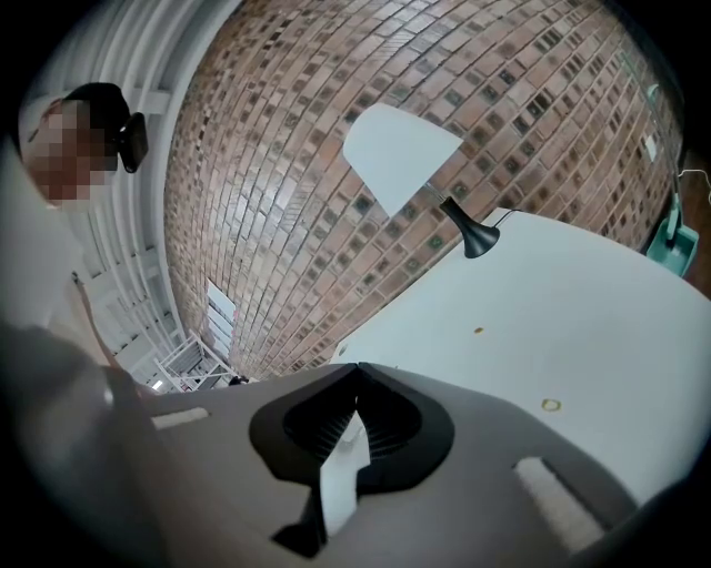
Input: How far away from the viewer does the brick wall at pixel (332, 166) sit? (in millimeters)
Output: 449 mm.
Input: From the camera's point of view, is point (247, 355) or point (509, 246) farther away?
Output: Point (247, 355).
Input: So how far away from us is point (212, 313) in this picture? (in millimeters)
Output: 1129 mm.
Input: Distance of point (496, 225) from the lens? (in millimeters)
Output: 317 mm.
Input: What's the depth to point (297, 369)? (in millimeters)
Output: 1077 mm.
